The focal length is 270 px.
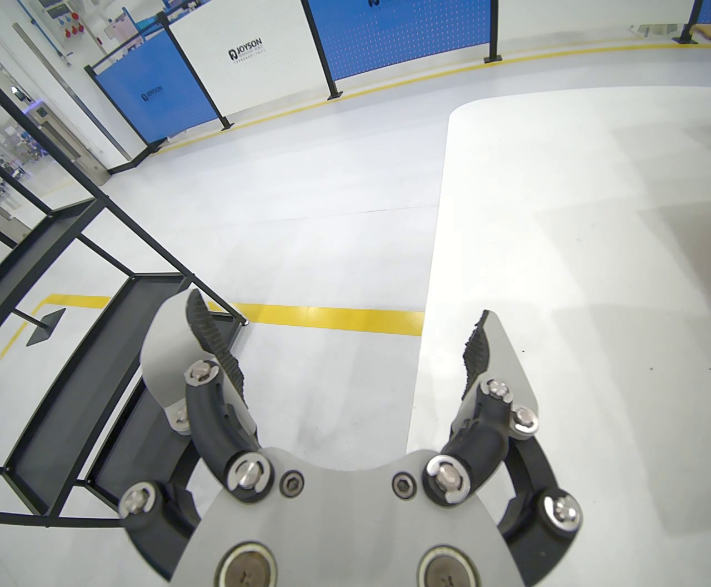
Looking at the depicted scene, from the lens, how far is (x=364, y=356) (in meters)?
0.945

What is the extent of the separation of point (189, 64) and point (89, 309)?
2.553m

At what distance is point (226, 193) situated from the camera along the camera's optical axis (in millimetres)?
1935

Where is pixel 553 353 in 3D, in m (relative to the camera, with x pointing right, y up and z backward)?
(0.171, -0.044, -0.211)

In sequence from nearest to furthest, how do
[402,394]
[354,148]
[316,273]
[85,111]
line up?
[402,394]
[316,273]
[354,148]
[85,111]

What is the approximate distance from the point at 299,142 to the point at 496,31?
5.707 feet

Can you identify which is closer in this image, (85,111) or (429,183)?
(429,183)

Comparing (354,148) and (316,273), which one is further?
(354,148)

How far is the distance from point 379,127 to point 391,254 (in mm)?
1236

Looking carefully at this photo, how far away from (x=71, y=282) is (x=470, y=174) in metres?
2.763

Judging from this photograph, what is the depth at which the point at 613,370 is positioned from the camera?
0.190m

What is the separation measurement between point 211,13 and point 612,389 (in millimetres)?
3485

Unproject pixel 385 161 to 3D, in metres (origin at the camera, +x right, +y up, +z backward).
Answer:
(0.244, 0.819, -1.569)

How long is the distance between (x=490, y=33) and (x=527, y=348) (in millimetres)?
2842

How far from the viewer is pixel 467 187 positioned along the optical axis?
342mm

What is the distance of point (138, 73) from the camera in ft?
8.627

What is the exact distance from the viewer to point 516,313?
0.238 metres

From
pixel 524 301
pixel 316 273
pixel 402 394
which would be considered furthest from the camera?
pixel 316 273

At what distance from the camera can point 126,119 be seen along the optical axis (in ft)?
10.203

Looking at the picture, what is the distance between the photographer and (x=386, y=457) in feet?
2.466

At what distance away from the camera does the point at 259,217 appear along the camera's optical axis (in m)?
1.615

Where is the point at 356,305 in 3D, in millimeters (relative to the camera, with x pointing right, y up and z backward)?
(51, -25, -1065)

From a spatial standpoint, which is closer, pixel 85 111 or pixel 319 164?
pixel 319 164
